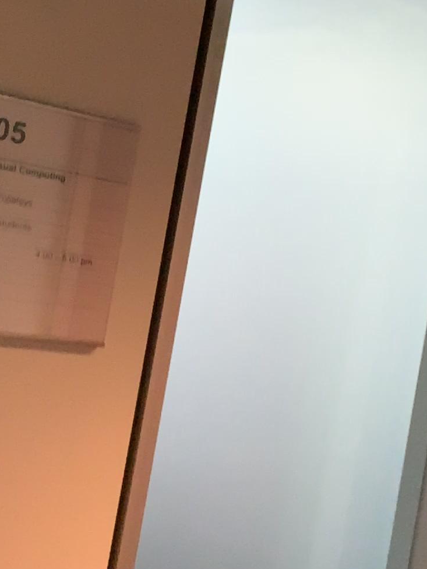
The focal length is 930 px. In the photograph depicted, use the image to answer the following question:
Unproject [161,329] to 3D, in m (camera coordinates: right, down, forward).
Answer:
(-0.05, 0.04, 0.93)

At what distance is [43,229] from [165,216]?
0.13 metres

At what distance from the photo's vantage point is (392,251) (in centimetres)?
121

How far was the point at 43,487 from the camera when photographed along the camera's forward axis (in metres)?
0.88

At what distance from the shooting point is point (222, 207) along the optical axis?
248 cm

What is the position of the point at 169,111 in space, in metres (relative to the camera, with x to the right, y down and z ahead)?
(-0.04, -0.17, 0.90)

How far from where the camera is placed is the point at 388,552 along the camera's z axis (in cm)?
124

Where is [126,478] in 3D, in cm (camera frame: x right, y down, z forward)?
(-8, 19, 91)

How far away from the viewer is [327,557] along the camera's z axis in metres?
1.19

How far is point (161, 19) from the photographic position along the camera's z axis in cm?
88

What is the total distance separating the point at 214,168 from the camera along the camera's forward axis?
2435 millimetres

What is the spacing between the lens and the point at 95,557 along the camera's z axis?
0.93m

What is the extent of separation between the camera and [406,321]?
121cm

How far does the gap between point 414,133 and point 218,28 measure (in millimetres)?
400
